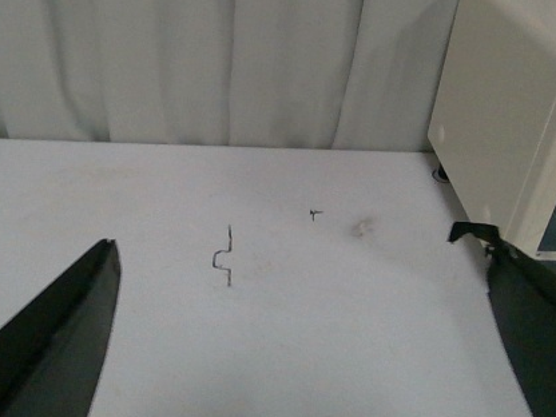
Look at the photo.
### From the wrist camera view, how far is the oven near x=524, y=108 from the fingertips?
12.5 in

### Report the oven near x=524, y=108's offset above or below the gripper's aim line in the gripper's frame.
down by 3.8 in

